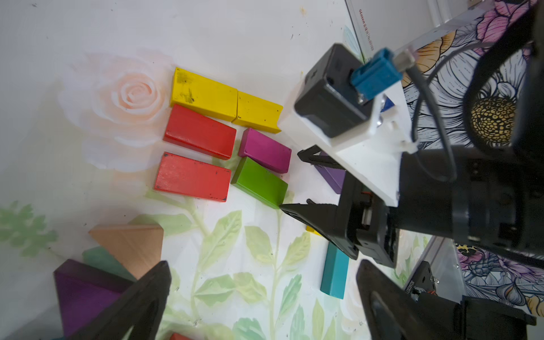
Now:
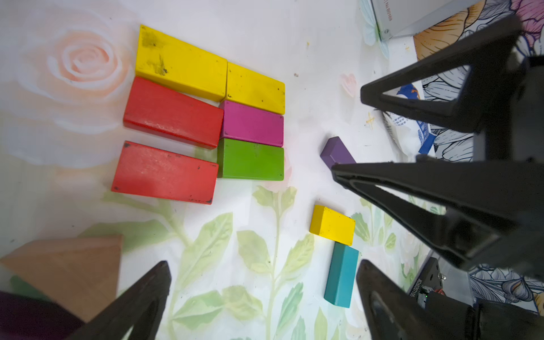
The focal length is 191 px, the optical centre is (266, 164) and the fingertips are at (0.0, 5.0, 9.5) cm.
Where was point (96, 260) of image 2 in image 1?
[148, 237]
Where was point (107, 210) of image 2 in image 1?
[148, 205]
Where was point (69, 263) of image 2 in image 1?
[131, 238]
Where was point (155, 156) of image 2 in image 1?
[185, 163]
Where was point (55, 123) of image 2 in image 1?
[114, 139]
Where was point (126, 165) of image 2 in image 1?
[164, 169]
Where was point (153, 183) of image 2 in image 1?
[183, 183]
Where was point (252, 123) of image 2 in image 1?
[259, 139]
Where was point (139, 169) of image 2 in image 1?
[173, 173]
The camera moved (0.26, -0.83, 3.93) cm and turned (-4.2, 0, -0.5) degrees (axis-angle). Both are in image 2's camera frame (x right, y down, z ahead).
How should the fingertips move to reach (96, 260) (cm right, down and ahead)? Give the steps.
Match in image 1: (148, 237)
Lens distortion: small
With the camera's turn undone = (148, 237) rotated by (4.2, 0, 0.5) degrees = (150, 220)
Disparity in x = 150 − 96 = 54 px
Pixels from centre = 150 − 266 = -116 px
Depth = (focal length × move right − pixels from centre × move ahead) / disparity = (191 × 0.26 − (-116) × 3.93) / 54 = (49.66 − (-455.88)) / 54 = 505.54 / 54 = 9.4 cm
Right of the camera ≈ -8.4 cm
Down from the camera ≈ 4.4 cm
Offset = (right, down, depth) − fingertips = (-8.4, 4.4, 9.4) − (0.0, 5.0, 9.5) = (-8.4, -0.6, -0.1) cm
Between the fingers? no
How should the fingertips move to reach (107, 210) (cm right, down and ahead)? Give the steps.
Match in image 1: (148, 205)
Lens distortion: small
With the camera's turn undone = (148, 205) rotated by (4.2, 0, 0.5) degrees = (149, 190)
Disparity in x = 149 − 107 = 42 px
Pixels from centre = 149 − 266 = -117 px
Depth = (focal length × move right − pixels from centre × move ahead) / disparity = (191 × 0.26 − (-117) × 3.93) / 42 = (49.66 − (-459.81)) / 42 = 509.47 / 42 = 12.1 cm
Right of the camera = (x − centre x) × depth / focal length = (107 − 266) × 12.1 / 191 = -10.1 cm
Down from the camera = (y − centre y) × depth / focal length = (210 − 164) × 12.1 / 191 = 2.9 cm
Offset = (right, down, depth) − fingertips = (-10.1, 2.9, 12.1) − (0.0, 5.0, 9.5) = (-10.1, -2.1, 2.6) cm
Between the fingers? no
